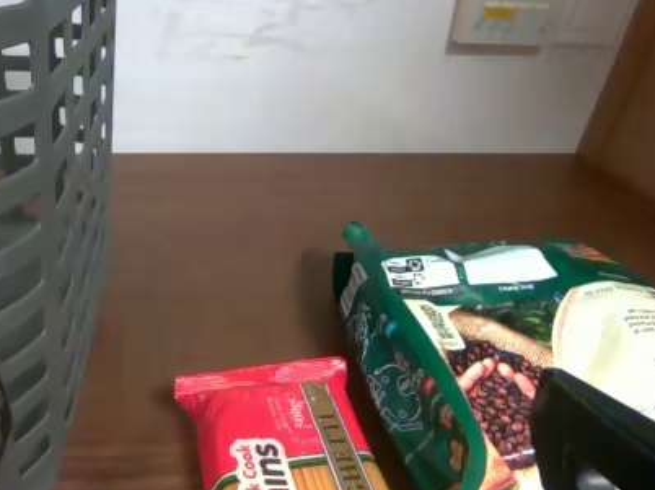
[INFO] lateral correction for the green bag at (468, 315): right
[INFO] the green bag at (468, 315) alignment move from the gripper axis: right 112 millimetres, down 114 millimetres
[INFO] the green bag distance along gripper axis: 177 millimetres
